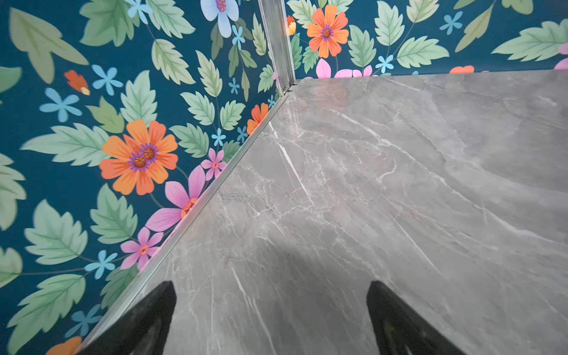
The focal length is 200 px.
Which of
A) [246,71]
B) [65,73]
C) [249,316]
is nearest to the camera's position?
[249,316]

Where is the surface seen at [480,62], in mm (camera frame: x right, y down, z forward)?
(343, -180, 328)

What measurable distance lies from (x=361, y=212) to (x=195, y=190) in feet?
0.910

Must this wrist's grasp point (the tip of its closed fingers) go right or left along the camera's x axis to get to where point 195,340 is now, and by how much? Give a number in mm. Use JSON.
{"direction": "left", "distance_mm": 69}

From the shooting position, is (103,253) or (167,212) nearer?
(103,253)

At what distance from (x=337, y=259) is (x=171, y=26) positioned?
0.354 metres

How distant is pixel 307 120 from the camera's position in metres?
0.362

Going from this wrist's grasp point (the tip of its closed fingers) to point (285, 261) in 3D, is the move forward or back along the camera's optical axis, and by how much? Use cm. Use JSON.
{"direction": "forward", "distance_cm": 10.9}

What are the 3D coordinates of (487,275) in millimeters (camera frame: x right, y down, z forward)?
(169, 71, 156)

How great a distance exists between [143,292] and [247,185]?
0.559 feet

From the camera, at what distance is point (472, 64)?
335 mm

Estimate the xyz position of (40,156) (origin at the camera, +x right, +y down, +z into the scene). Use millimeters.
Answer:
(-239, -22, 202)

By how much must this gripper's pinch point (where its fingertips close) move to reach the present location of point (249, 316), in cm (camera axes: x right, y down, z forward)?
(-2.2, 6.6, 8.5)

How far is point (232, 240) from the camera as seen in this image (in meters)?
0.237

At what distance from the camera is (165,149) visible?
30.6 centimetres

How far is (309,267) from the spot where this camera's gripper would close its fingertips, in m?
0.110

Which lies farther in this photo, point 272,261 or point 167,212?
point 167,212

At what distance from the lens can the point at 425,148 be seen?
9.95 inches

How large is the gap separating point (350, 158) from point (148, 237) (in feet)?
1.040

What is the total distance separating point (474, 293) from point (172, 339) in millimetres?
255

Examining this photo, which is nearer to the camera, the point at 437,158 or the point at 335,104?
the point at 437,158

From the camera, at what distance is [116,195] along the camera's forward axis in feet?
0.867

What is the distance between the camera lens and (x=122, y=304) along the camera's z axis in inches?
9.83

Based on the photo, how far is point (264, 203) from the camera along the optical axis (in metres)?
0.261

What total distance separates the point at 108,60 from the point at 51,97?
0.069m

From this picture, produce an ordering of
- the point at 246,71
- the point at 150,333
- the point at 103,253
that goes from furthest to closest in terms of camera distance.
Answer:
1. the point at 246,71
2. the point at 103,253
3. the point at 150,333

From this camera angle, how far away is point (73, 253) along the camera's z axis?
0.236 metres
